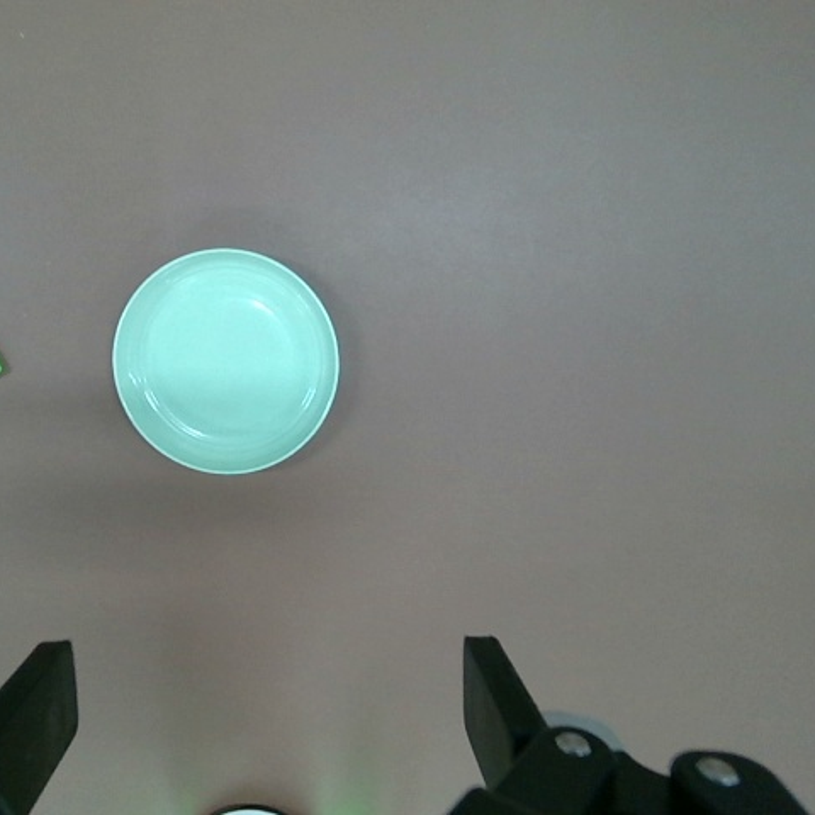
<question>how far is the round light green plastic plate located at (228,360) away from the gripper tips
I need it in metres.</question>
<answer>0.449 m</answer>
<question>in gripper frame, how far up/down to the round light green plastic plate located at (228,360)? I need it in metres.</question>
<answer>up: 0.054 m</answer>
